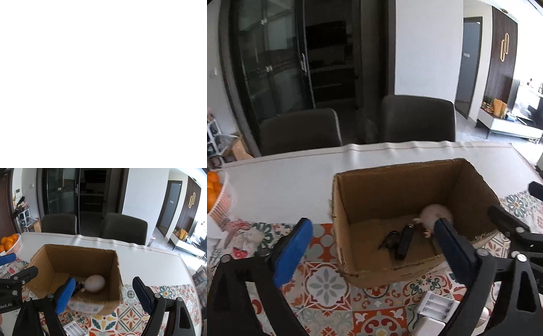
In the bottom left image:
Q1. How far into the scene is the open cardboard box near (79, 259), counting from the camera?
(A) 51 centimeters
(B) 26 centimeters
(C) 101 centimeters
A1. (B)

Q2. What is the depth value of the round pink gadget near (94, 283)?
(A) 7 centimeters
(B) 14 centimeters
(C) 27 centimeters
A2. (C)

Q3. How far off is pixel (76, 295) from whoever took this picture?
(A) 14 centimeters
(B) 7 centimeters
(C) 27 centimeters
(D) 4 centimeters
A3. (C)

Q4. Give me the depth of pixel (145, 312).
(A) 63 centimeters
(B) 23 centimeters
(C) 103 centimeters
(D) 38 centimeters
A4. (B)

Q5. Distance of pixel (82, 205) from the lens?
(A) 292 centimeters
(B) 158 centimeters
(C) 86 centimeters
(D) 47 centimeters
A5. (A)

Q6. Estimate how far from the lens pixel (127, 263) is.
(A) 167 centimeters
(B) 83 centimeters
(C) 41 centimeters
A6. (C)

Q7. what depth is pixel (36, 207) at
(A) 55 centimeters
(B) 26 centimeters
(C) 12 centimeters
(D) 118 centimeters
A7. (D)

